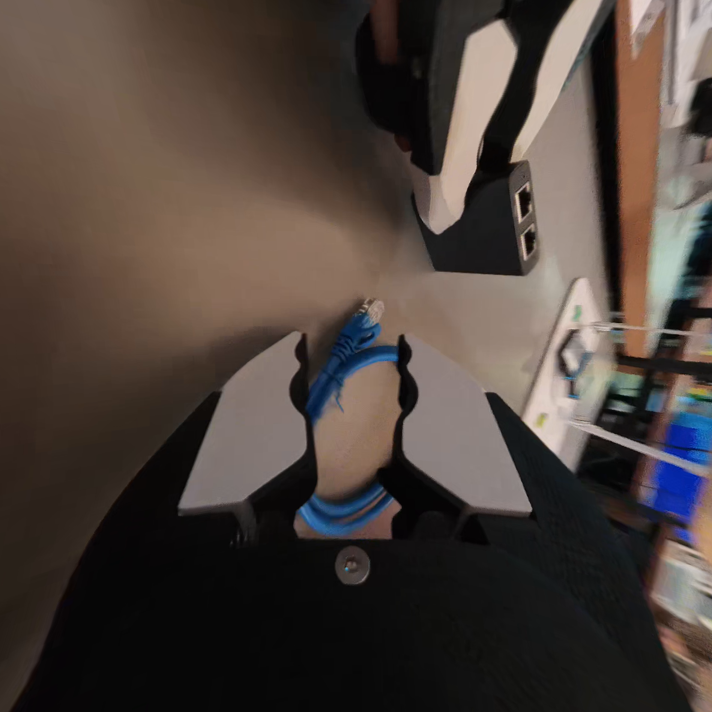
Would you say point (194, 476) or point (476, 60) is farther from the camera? Point (476, 60).
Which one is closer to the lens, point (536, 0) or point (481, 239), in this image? Point (536, 0).
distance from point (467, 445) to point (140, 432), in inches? ~5 inches.
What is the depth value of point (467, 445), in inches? ~3 inches.
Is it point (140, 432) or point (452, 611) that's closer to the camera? Point (452, 611).
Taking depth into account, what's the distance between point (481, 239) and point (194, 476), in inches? ~6 inches.
